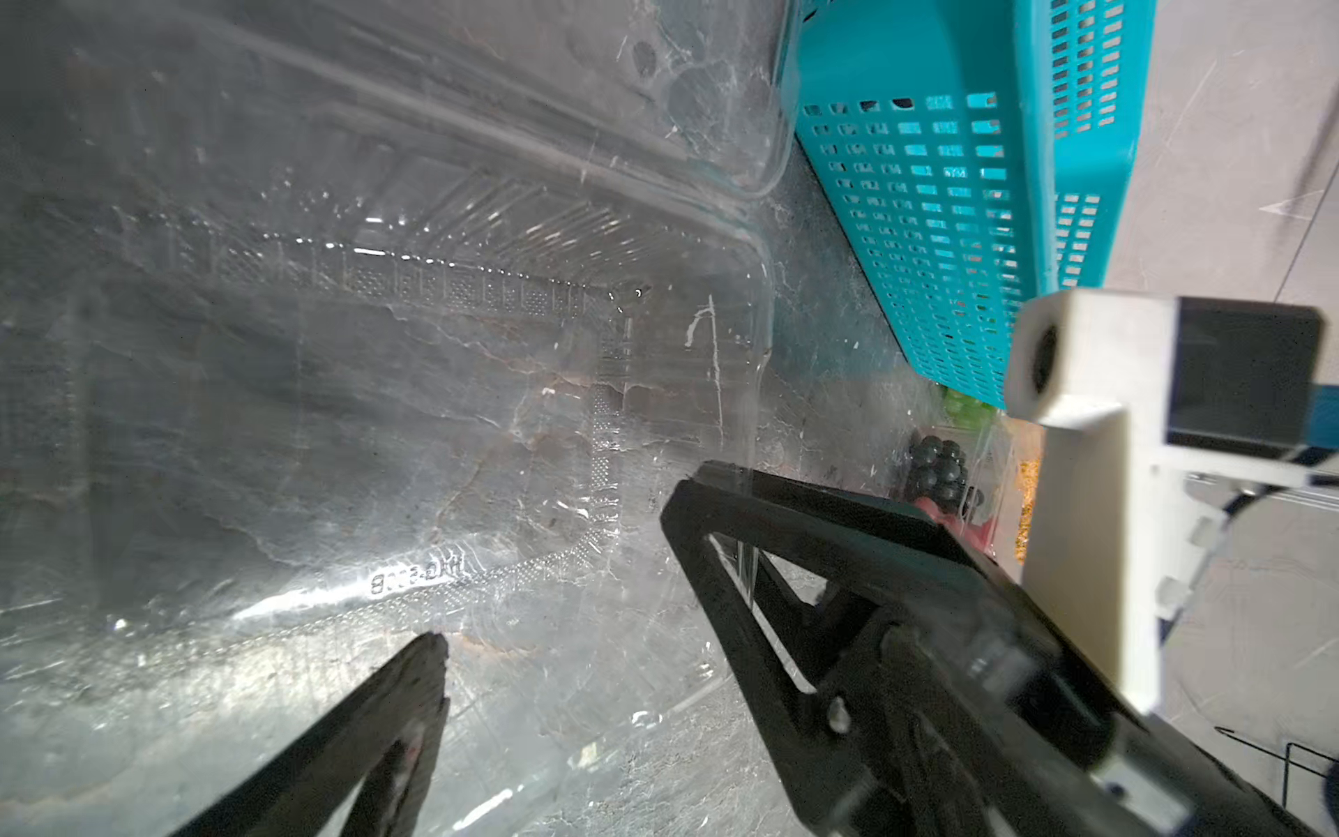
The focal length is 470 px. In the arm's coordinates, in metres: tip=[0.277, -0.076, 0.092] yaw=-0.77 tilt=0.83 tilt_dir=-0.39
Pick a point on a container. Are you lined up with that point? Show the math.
Container: pixel (388, 286)
Spot straight below the gripper: (493, 535)
Gap right in the image: about -0.023 m
Gap up in the image: about 0.071 m
Image right, in the arm's axes = (cos(yaw), sin(yaw)) = (cos(-0.77), sin(-0.77)) = (0.718, -0.696)
Image up, in the arm's axes = (-sin(yaw), cos(yaw)) = (0.696, 0.718)
Move = gap right * image right + gap up * image up = -0.023 * (0.718, -0.696) + 0.071 * (0.696, 0.718) = (0.033, 0.067) m
Target = tip + move = (0.277, -0.076) + (0.033, 0.067) = (0.310, -0.009) m
Length of the move = sqrt(0.033^2 + 0.067^2) = 0.075 m
Lined up (within 0.02 m)? 0.075 >= 0.02, so no
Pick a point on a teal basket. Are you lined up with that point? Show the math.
Teal basket: pixel (969, 120)
Spot straight below the gripper: (493, 535)
Gap right in the image: about 0.141 m
Gap up in the image: about 0.125 m
Image right, in the arm's axes = (cos(yaw), sin(yaw)) = (cos(-0.77), sin(-0.77)) = (0.718, -0.696)
Image up, in the arm's axes = (-sin(yaw), cos(yaw)) = (0.696, 0.718)
Move = gap right * image right + gap up * image up = 0.141 * (0.718, -0.696) + 0.125 * (0.696, 0.718) = (0.188, -0.008) m
Target = tip + move = (0.277, -0.076) + (0.188, -0.008) = (0.465, -0.084) m
Length of the move = sqrt(0.188^2 + (-0.008)^2) = 0.188 m
Lined up (within 0.02 m)? 0.188 >= 0.02, so no
